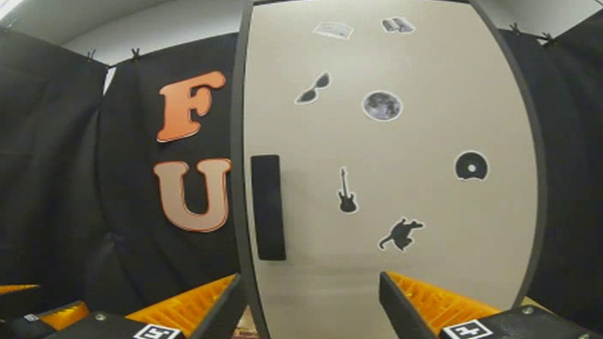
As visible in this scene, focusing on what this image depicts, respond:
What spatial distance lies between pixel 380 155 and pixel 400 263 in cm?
14.2

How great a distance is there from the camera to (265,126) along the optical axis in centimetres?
31.4

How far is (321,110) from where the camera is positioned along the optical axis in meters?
0.30

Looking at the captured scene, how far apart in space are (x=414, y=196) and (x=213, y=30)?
96.6cm

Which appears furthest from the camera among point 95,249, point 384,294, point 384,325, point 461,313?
point 95,249

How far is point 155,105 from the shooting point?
72.7cm

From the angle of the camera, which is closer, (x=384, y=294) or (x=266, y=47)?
(x=384, y=294)

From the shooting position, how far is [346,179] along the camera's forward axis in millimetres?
287

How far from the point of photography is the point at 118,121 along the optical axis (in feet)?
2.21

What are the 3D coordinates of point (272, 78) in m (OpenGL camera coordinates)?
(-0.038, 0.135, -0.319)

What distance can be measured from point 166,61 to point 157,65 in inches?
1.35

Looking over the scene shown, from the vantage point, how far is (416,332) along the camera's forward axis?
78 mm

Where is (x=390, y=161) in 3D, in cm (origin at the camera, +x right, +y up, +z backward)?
(9.9, 1.1, -27.9)

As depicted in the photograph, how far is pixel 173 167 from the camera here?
727 millimetres

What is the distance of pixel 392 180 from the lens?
10.90 inches

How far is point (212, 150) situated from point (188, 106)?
19.4 centimetres

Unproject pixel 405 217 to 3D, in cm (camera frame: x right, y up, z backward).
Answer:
(11.5, -6.0, -27.0)

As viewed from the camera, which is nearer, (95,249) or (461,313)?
(461,313)

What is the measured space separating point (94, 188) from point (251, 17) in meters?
0.75

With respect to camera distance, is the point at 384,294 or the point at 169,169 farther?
the point at 169,169

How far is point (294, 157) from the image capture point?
30.2 centimetres

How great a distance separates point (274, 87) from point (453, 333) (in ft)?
1.08

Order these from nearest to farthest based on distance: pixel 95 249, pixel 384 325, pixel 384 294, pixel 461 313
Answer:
pixel 461 313, pixel 384 294, pixel 384 325, pixel 95 249
